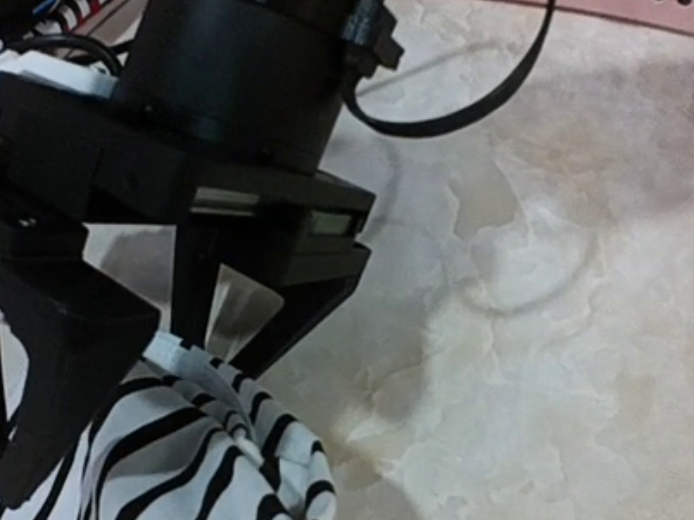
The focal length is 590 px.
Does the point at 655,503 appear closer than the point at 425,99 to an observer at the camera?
Yes

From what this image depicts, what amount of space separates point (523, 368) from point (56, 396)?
5.97 inches

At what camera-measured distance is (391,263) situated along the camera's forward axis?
229 mm

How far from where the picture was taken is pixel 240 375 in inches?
7.12

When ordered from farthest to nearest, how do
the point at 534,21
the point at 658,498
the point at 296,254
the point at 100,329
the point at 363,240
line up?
the point at 534,21 → the point at 363,240 → the point at 658,498 → the point at 296,254 → the point at 100,329

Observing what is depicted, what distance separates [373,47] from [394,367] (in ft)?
0.375

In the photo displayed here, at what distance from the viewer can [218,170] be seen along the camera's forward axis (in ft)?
0.332

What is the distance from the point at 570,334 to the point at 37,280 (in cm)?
17.2

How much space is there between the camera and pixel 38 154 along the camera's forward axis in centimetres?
10.7

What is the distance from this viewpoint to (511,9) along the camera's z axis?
1.013 feet

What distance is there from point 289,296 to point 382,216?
0.069 m

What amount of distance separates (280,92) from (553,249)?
13.7 centimetres

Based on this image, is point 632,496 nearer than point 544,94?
Yes

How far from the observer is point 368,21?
0.419 ft

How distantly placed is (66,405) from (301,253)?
0.219ft

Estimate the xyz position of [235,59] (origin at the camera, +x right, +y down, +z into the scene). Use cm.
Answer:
(-2.3, -4.3, 11.8)

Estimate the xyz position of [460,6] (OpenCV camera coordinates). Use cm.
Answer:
(6.8, -14.7, 31.8)

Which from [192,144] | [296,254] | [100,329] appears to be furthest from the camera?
[296,254]

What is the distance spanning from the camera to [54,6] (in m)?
0.328

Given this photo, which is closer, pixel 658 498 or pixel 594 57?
pixel 658 498

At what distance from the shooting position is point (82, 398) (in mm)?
99

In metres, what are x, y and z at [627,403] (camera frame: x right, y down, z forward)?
(0.096, 0.047, 0.180)

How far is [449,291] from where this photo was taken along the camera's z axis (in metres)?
0.218
